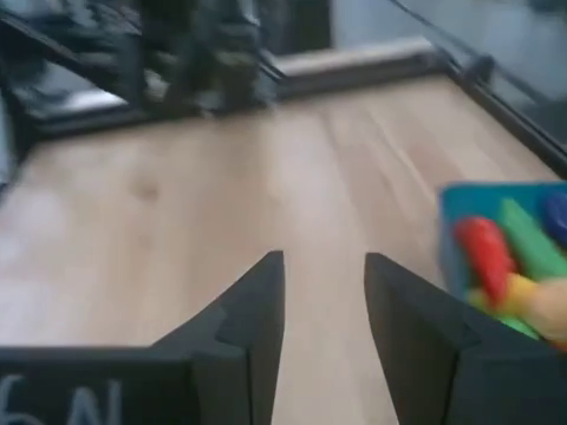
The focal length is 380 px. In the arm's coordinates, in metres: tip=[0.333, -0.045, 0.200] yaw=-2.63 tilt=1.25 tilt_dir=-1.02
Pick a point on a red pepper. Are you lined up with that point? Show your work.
Red pepper: pixel (480, 236)
Going straight down, the gripper lands: below the picture
Error right in the picture: about 0.123 m
Error up in the picture: about 0.148 m
Picture right, in the arm's axes = (cos(yaw), sin(yaw)) = (cos(-2.63), sin(-2.63)) = (-0.872, -0.490)
Picture up, in the arm's axes = (-sin(yaw), cos(yaw)) = (0.490, -0.872)
Move = error right * picture right + error up * picture up = 0.123 * (-0.872, -0.490) + 0.148 * (0.490, -0.872) = (-0.035, -0.189) m
New position = tip + move = (0.333, -0.045) + (-0.035, -0.189) = (0.298, -0.234) m
Length of the move = sqrt((-0.035)^2 + (-0.189)^2) = 0.192 m
Lined up (within 0.02 m)? 0.192 >= 0.02, so no
